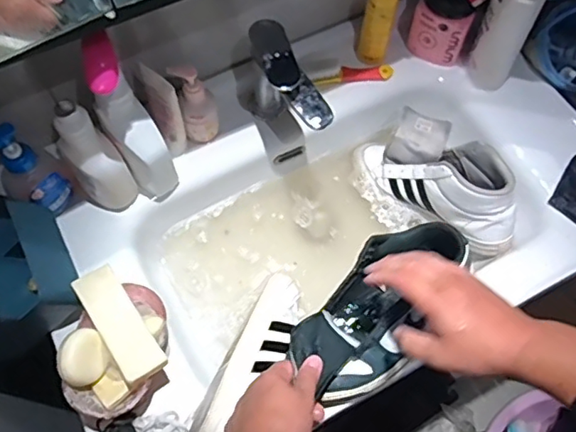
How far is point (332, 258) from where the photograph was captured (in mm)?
860

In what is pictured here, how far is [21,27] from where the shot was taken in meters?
0.834

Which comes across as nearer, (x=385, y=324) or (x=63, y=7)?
(x=385, y=324)

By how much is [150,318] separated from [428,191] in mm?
432

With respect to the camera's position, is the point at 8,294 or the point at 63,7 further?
the point at 63,7

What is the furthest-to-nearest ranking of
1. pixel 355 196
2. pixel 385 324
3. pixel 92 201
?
1. pixel 355 196
2. pixel 92 201
3. pixel 385 324

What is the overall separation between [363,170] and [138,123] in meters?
0.383

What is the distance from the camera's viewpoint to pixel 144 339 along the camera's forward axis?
24.47 inches

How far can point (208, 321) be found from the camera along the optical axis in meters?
0.805

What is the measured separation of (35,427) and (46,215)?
1.105 ft

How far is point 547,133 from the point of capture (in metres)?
0.845

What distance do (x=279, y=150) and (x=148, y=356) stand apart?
0.380m

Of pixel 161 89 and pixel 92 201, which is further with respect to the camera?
pixel 92 201

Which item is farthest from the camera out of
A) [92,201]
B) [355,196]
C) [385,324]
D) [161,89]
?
[355,196]

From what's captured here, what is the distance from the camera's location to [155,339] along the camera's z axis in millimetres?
623

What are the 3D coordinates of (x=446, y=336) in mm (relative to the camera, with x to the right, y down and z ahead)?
(147, 111, 514)

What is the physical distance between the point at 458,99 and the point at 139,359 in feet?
2.025

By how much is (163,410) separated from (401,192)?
1.526 ft

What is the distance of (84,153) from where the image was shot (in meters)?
0.684

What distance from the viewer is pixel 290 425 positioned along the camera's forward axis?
0.514 metres

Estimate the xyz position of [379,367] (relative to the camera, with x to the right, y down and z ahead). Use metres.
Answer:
(0.105, 0.174, 0.637)

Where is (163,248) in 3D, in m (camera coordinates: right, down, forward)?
(-0.183, 0.048, 0.818)

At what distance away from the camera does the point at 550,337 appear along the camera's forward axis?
1.575ft
